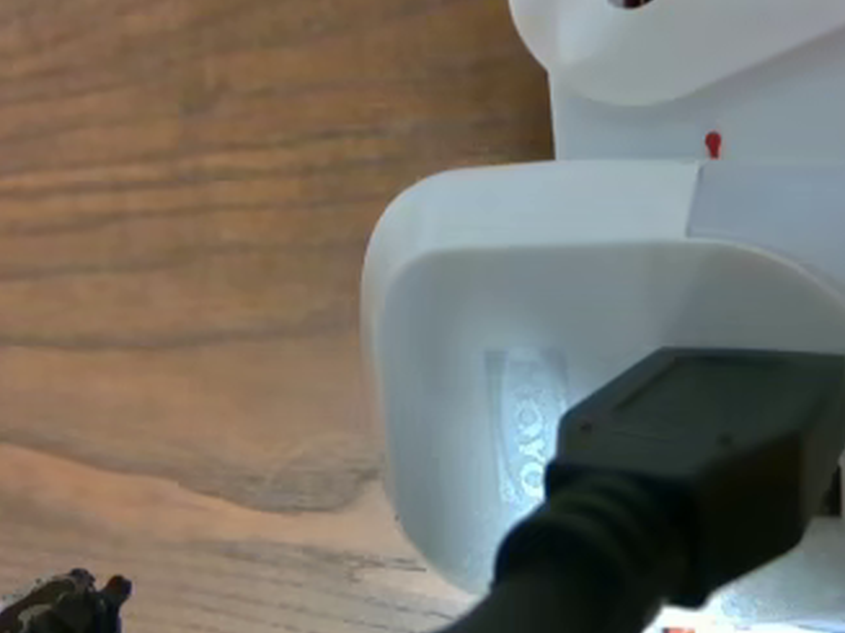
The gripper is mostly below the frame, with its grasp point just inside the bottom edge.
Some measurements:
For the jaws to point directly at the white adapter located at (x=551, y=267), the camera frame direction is up.
